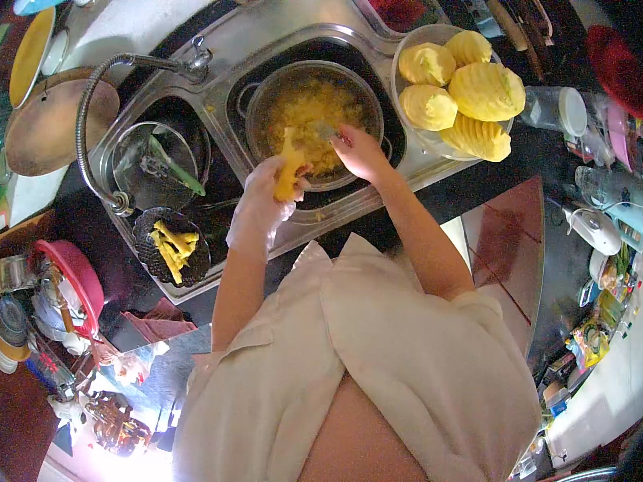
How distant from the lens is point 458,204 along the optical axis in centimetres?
43.2

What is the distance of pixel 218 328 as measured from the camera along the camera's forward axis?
35.9 cm

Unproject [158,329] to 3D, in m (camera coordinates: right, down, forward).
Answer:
(-0.509, 0.279, 0.618)

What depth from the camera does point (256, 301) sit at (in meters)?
0.385

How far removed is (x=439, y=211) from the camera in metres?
0.443

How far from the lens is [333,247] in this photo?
47.7cm

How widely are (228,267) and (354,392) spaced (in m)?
0.270

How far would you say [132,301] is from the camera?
58.7 centimetres

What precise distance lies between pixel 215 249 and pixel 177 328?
323 mm

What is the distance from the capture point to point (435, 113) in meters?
0.264

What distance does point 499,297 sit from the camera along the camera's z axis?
790mm

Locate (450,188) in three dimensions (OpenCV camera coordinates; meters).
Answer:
(0.245, -0.099, 0.418)

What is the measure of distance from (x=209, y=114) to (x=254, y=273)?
30.6 centimetres

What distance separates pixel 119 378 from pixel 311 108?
1.697 meters

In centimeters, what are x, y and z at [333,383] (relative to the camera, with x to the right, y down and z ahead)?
(1.2, 12.3, 19.0)

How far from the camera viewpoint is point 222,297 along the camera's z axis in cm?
36.6
